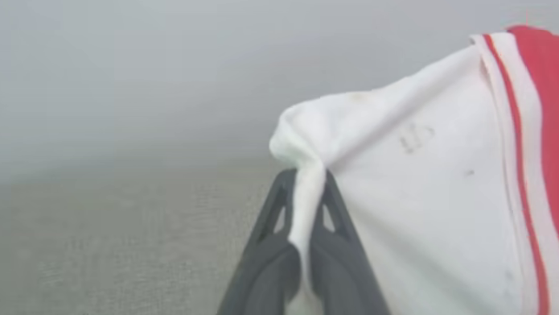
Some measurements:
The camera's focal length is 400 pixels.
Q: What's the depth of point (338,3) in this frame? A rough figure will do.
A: 44 centimetres
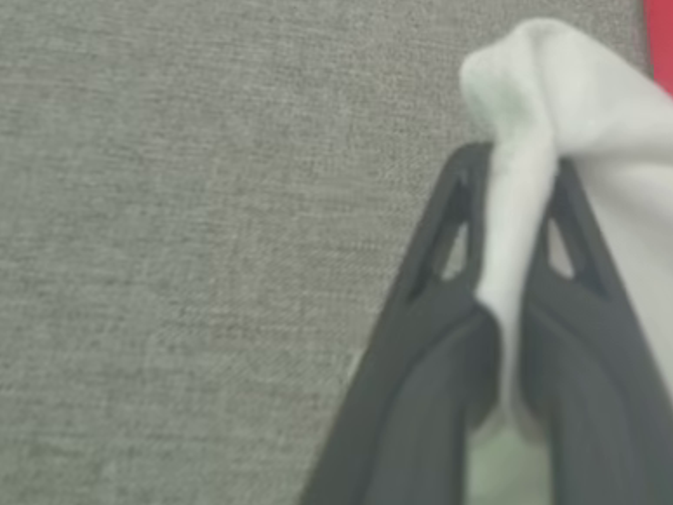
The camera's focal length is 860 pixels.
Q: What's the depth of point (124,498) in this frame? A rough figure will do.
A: 14 centimetres
